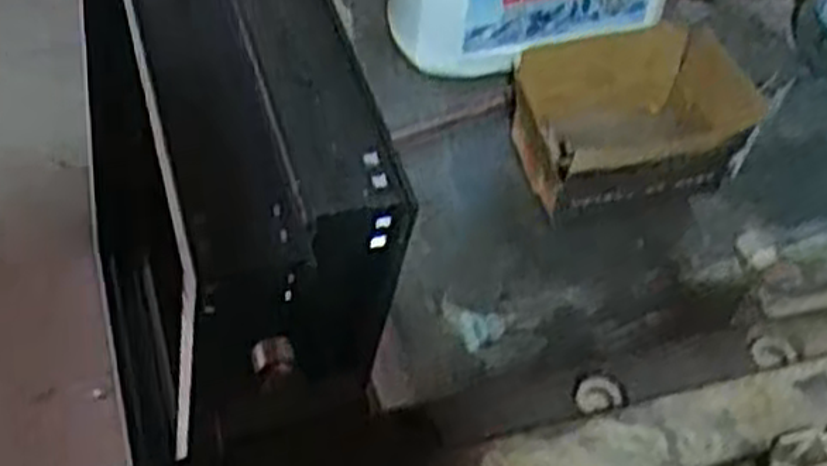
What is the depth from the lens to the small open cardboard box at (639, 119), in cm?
71.5
